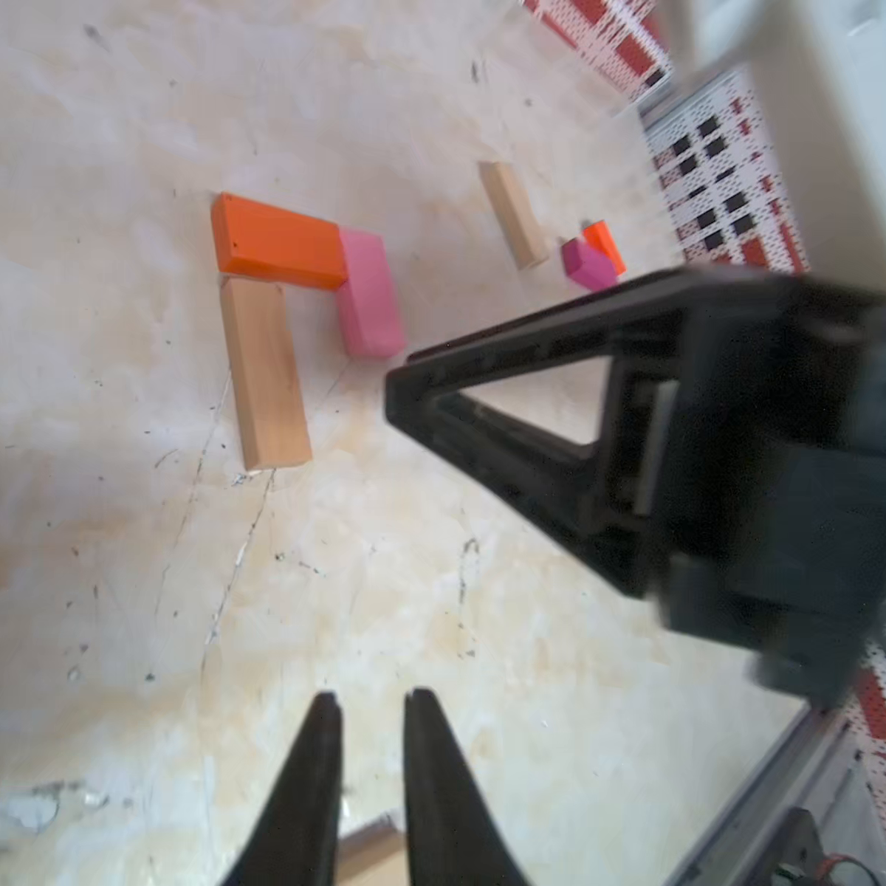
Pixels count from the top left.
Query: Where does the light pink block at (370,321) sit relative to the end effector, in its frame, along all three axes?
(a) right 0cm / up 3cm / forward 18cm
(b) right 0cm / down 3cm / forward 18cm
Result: a
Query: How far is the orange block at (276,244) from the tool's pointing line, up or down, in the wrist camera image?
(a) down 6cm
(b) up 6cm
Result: b
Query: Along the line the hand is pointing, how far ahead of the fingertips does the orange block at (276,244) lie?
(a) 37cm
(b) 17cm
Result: b
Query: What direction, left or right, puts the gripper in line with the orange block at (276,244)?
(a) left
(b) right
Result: a
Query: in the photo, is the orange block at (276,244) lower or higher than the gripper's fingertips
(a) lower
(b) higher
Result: b
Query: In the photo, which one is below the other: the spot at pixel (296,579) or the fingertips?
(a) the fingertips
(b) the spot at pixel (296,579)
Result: a
